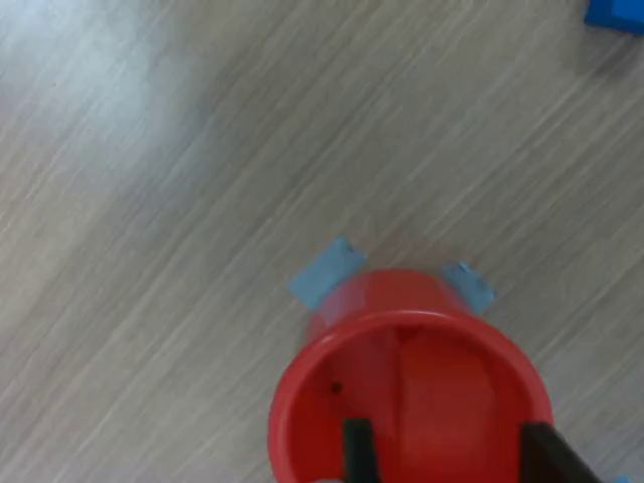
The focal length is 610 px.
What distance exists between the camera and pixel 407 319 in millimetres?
193

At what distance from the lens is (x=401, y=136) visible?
0.254 meters

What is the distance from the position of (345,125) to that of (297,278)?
2.74 inches

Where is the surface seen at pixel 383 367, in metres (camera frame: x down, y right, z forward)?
(0.055, 0.028, 0.272)

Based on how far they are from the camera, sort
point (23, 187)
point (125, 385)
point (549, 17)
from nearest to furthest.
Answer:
point (549, 17) < point (23, 187) < point (125, 385)

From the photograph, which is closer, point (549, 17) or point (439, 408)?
point (549, 17)

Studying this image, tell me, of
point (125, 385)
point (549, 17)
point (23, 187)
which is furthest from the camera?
point (125, 385)

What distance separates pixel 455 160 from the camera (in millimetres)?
256

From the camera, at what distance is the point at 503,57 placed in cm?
24.5

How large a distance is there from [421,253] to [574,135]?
3.05 inches

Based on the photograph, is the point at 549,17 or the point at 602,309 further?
the point at 602,309

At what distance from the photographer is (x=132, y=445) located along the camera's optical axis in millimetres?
295

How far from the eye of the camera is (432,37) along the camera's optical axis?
0.243 meters

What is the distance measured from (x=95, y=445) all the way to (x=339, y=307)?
153 mm

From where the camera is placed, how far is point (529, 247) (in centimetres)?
26.4

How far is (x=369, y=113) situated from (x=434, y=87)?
0.090ft

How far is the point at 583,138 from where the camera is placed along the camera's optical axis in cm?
25.2

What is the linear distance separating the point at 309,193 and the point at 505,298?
97 mm

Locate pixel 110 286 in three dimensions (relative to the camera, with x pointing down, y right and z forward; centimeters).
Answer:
(1.9, -9.4, 27.5)

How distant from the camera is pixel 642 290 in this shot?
26.7 centimetres

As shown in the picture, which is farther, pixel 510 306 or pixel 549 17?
pixel 510 306

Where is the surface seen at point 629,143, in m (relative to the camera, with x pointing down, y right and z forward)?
(-0.041, 0.125, 0.252)

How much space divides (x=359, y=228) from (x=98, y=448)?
0.538ft
